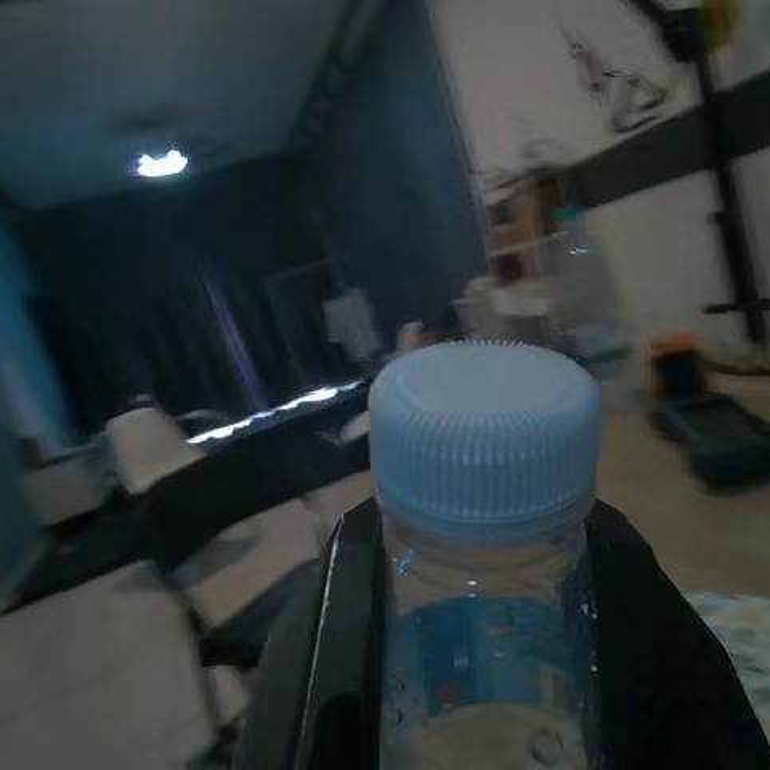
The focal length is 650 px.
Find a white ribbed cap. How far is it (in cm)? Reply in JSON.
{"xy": [483, 425], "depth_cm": 6.7}
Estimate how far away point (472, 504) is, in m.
0.068
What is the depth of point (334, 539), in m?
0.081
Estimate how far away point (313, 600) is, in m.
0.073
